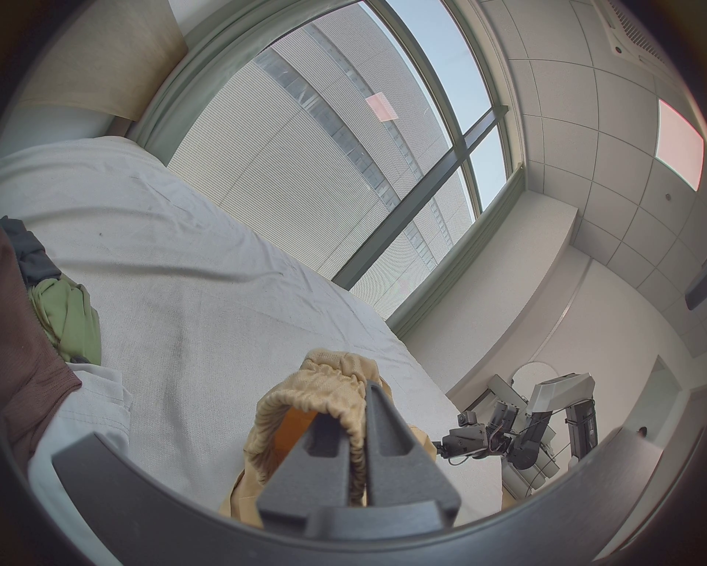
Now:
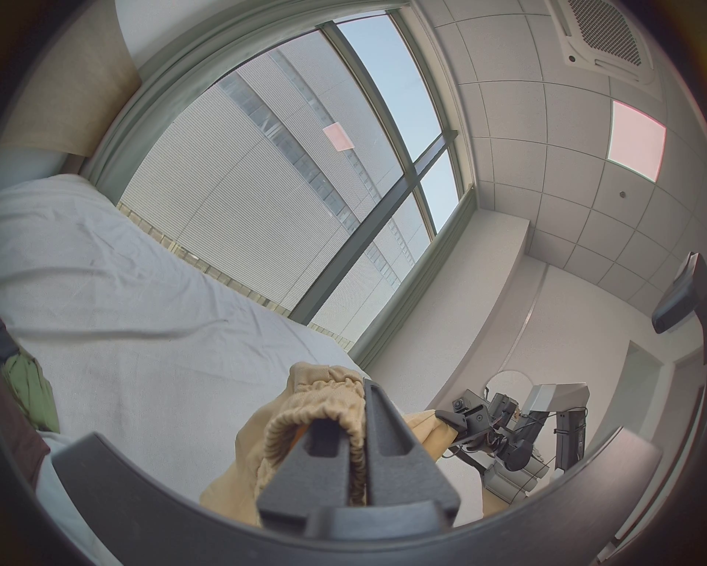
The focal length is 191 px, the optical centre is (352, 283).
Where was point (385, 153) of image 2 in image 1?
[435, 124]
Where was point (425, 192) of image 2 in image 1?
[474, 167]
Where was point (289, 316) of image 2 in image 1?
[332, 281]
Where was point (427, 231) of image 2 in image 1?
[473, 208]
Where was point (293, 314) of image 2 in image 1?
[336, 279]
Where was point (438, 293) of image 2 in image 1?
[478, 273]
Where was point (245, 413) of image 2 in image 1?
[305, 356]
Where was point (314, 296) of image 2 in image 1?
[358, 263]
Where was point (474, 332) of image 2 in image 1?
[510, 317]
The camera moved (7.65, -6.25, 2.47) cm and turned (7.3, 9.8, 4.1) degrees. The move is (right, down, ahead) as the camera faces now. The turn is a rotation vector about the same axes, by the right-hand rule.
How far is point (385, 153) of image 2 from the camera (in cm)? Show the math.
Same point in image 1: (435, 124)
Lens distortion: too large to triangulate
Depth ≈ 140.7 cm
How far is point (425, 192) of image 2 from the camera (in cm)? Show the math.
Same point in image 1: (474, 167)
Lens distortion: too large to triangulate
Depth ≈ 183.4 cm
